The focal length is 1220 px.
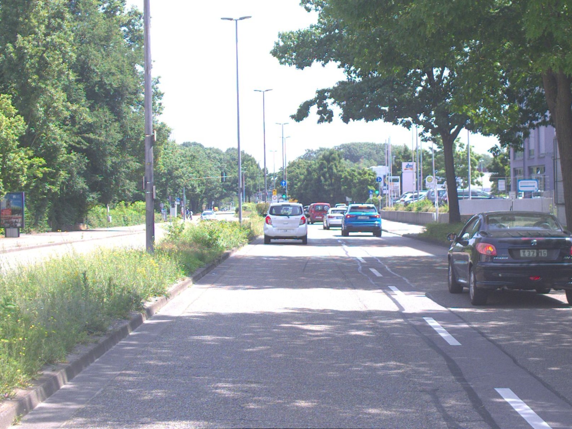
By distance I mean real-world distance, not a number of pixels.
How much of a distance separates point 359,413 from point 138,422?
168 centimetres

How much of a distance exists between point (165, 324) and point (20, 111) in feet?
151

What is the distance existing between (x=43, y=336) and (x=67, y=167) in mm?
62357

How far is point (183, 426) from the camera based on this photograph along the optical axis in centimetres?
874

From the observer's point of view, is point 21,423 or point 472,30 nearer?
point 21,423

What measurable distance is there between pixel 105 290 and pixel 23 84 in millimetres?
57050

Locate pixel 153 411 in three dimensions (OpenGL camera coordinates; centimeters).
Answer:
(-100, -148, -926)

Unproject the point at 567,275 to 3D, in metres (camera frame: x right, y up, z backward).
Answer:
(3.82, -0.82, -16.66)

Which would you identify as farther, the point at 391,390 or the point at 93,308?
the point at 93,308

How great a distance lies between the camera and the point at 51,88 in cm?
6989

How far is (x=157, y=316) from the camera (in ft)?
51.2

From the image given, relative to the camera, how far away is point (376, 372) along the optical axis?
38.1 feet

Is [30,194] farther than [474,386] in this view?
Yes

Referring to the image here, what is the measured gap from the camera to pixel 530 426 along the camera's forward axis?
8.91 meters

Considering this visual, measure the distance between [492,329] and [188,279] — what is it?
6.98 meters

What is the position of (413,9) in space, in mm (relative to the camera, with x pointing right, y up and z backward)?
(2726, 4358, -26168)

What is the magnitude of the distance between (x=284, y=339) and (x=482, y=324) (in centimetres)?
340

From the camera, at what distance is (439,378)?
11.3 m

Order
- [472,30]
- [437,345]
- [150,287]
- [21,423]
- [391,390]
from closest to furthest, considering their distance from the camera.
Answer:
[21,423]
[391,390]
[437,345]
[150,287]
[472,30]

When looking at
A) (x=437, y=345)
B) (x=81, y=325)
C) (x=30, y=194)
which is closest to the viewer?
(x=81, y=325)

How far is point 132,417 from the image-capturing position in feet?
29.4

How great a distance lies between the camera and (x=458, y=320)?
1704 centimetres

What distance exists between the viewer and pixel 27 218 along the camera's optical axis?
64247mm
